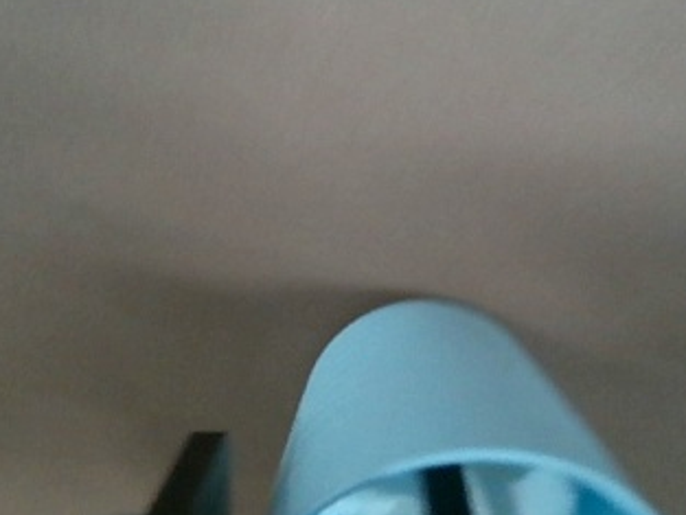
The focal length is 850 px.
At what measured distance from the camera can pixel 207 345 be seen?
209mm

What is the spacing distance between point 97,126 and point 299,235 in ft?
0.17

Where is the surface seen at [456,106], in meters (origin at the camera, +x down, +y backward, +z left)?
(-0.034, -0.188, -0.026)

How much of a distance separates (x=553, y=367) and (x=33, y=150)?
0.13 m

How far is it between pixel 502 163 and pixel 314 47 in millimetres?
50

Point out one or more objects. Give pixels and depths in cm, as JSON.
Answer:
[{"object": "paler blue cup", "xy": [424, 428], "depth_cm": 13.9}]

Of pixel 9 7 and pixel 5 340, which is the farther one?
pixel 5 340

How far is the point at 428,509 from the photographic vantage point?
141 mm

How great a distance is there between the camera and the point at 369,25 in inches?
7.16

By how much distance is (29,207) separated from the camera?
0.644ft

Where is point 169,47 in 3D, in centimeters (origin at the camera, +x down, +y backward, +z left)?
(-4.6, -18.4, 3.8)

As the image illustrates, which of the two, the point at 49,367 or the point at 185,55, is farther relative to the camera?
the point at 49,367

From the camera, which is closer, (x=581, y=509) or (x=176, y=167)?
(x=581, y=509)

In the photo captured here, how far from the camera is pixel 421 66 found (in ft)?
0.61

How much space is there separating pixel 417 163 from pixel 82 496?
121mm

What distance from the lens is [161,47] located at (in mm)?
184

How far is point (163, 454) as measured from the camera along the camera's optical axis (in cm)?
21.9

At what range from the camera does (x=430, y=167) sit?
0.19 meters
